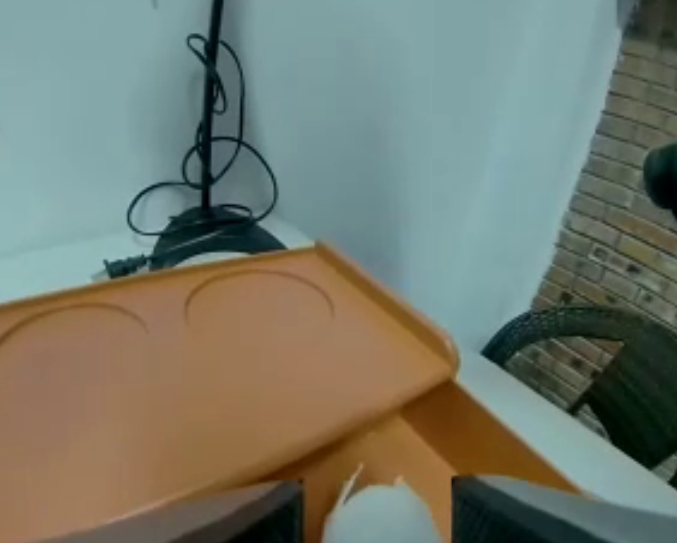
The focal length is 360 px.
> What's the range from the camera to the spot at pixel [541, 178]? Answer in a sentence.
The spot at pixel [541, 178] appears at a camera distance of 0.830 m.
> Camera-to-spot at pixel [142, 277] range? Answer in a sentence.
In camera coordinates, the spot at pixel [142, 277] has a depth of 0.201 m.
> Tell me how far into the scene the spot at pixel [260, 54] sits, measured from the camera. Answer in a sentence.
In camera coordinates, the spot at pixel [260, 54] has a depth of 0.425 m.
> What's the camera's distance to the spot at pixel [114, 15]? Answer in a sentence.
From the viewpoint of this photo, the spot at pixel [114, 15] is 0.308 m away.
> please estimate depth for the spot at pixel [622, 402]
Answer in a sentence.
The spot at pixel [622, 402] appears at a camera distance of 0.611 m.
> From where this photo was taken, how far away is the spot at pixel [198, 212]? Answer in a sentence.
From the viewpoint of this photo, the spot at pixel [198, 212] is 0.424 m away.
